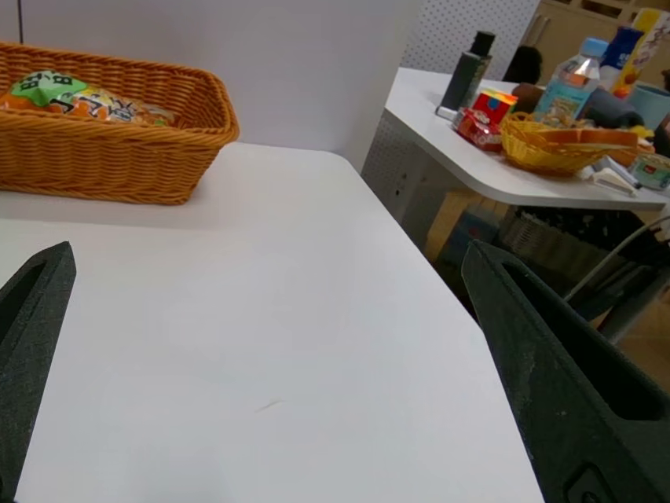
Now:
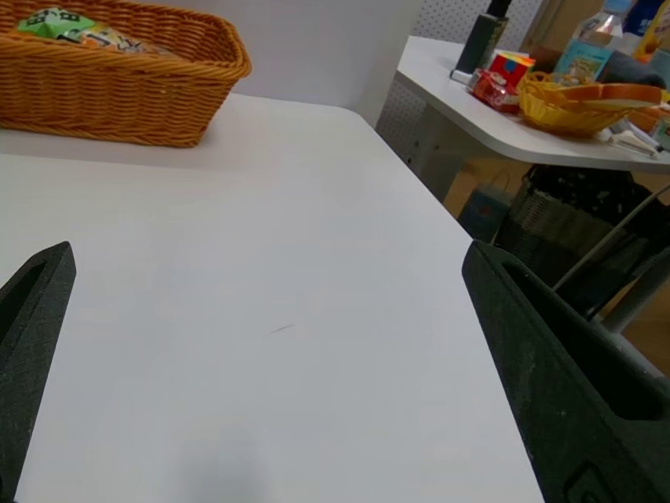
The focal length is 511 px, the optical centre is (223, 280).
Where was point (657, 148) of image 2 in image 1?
[636, 185]
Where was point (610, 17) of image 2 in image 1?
[587, 60]
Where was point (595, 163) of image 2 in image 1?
[576, 203]
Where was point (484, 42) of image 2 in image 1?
[468, 79]
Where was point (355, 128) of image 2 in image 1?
[342, 175]
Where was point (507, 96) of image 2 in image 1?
[490, 135]
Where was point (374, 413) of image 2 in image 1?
[357, 491]
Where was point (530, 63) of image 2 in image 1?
[513, 101]
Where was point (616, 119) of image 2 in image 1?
[595, 158]
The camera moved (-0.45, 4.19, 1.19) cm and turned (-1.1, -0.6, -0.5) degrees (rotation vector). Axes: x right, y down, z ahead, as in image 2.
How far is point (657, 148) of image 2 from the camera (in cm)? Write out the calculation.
In image 1: (636, 185)
Lens distortion: small
Corrected for the turn = (636, 185) rotated by (1.1, 0.6, 0.5) degrees = (647, 178)
Shift in y = 178 - 148 = 30 px
Pixels from centre = 178 - 280 = -102 px
Depth = (focal length · move down - pixels from centre · move ahead) / shift = (511 · 4.19 - (-102) · 1.19) / 30 = (2141.09 - (-121.38)) / 30 = 2262.47 / 30 = 75.4 cm
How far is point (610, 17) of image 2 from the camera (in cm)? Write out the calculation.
In image 1: (587, 60)
Lens distortion: small
Corrected for the turn = (587, 60) rotated by (1.1, 0.6, 0.5) degrees = (600, 50)
Shift in y = 50 - 17 = 33 px
Pixels from centre = 50 - 280 = -230 px
Depth = (focal length · move down - pixels from centre · move ahead) / shift = (511 · 4.19 - (-230) · 1.19) / 33 = (2141.09 - (-273.7)) / 33 = 2414.79 / 33 = 73.2 cm
